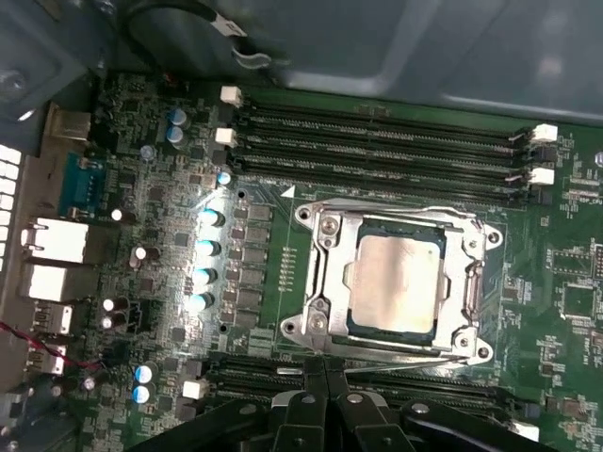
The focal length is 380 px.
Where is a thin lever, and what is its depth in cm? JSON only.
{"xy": [411, 365], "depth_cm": 17.8}
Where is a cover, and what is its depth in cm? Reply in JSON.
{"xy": [324, 282], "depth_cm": 17.8}
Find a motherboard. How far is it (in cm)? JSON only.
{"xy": [170, 122], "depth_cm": 18.9}
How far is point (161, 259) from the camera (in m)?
0.18
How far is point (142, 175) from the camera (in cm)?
18.7
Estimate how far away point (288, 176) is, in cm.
18.5
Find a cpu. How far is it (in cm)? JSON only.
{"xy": [394, 285], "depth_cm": 17.5}
